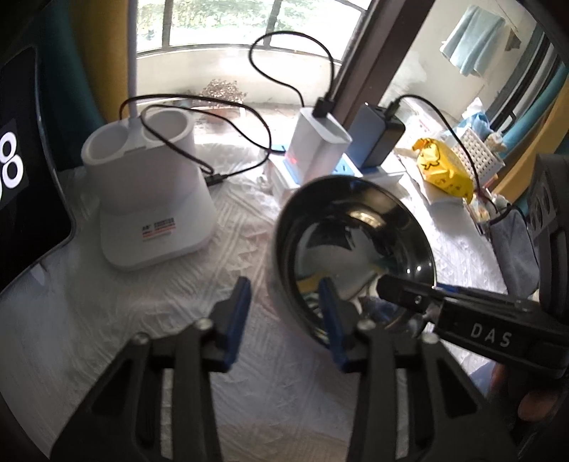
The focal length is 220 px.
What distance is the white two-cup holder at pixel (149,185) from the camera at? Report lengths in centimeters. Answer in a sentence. Its depth is about 13.1 cm.
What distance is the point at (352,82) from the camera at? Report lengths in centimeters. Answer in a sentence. Its depth is about 30.0 cm.
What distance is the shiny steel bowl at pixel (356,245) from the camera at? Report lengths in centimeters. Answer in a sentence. Its depth is about 15.3 cm.
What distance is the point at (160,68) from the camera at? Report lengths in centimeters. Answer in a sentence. Its depth is about 100.2 cm.
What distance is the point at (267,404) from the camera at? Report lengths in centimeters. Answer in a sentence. Its depth is about 11.5 cm.
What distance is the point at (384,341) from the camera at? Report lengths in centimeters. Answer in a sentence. Its depth is about 6.7 cm.
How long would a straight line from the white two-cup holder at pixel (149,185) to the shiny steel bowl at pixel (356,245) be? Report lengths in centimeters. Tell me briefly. 15.5 cm or so.
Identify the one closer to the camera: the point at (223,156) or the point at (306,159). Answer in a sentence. The point at (306,159) is nearer the lens.
